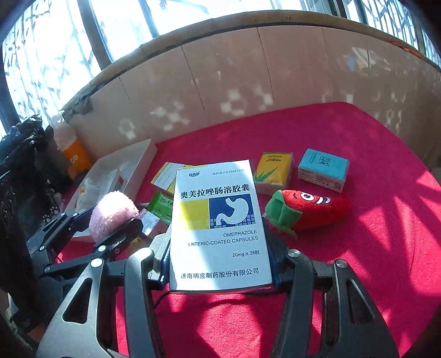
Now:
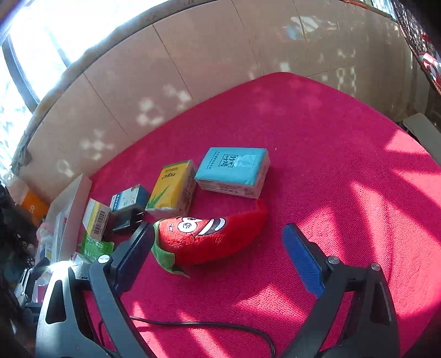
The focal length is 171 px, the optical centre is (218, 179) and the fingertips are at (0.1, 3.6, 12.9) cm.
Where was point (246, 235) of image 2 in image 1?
[339, 213]
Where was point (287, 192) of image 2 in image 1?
[358, 193]
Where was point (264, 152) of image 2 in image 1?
[347, 162]
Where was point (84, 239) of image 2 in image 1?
[155, 197]
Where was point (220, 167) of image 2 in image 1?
[319, 164]
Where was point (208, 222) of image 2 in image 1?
[319, 197]
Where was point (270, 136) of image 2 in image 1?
[344, 152]
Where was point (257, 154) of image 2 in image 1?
[345, 162]
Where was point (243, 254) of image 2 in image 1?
[332, 227]
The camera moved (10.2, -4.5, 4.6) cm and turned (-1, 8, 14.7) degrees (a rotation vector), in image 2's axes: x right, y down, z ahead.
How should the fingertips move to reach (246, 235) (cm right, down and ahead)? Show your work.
Match in image 1: (339, 213)
Lens distortion: too large to triangulate
Depth: about 13.5 cm
Right of the camera: about 2.3 cm
Down from the camera: about 4.7 cm
Offset = (right, down, depth) - fingertips = (2.3, 4.7, 13.5) - (0.1, 3.6, 12.9) = (2.2, 1.1, 0.6) cm
Between the fingers? maybe
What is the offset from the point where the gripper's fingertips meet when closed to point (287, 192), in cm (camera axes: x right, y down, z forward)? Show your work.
Match in image 1: (358, 193)
Lens distortion: too large to triangulate
Depth: about 16.3 cm
Right of the camera: about 7.0 cm
Down from the camera: about 1.3 cm
Offset = (right, down, depth) - fingertips = (7.0, 1.3, 16.3) - (0.1, 3.6, 12.9) = (6.9, -2.3, 3.4) cm
Between the fingers? no
